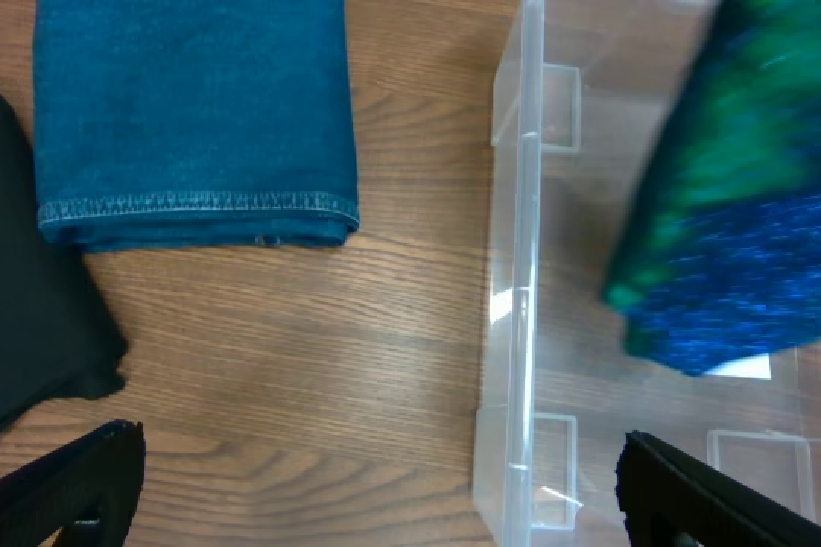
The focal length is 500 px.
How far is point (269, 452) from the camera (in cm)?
33.7
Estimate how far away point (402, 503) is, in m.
0.335
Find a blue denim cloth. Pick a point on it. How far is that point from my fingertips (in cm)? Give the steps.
Where the fingertips would meet: pixel (374, 449), depth ≈ 9.5 cm
Blue denim cloth: pixel (196, 151), depth ≈ 31.6 cm
Forward = object depth - fingertip depth = 31.6 - 9.5 = 22.1 cm
Right of the fingertips ≈ -11.6 cm
Down from the fingertips ≈ -11.3 cm
Straight-line distance = sqrt(forward^2 + right^2 + down^2) = sqrt(22.1^2 + (-11.6)^2 + (-11.3)^2) = 27.4 cm
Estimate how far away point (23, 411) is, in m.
0.309
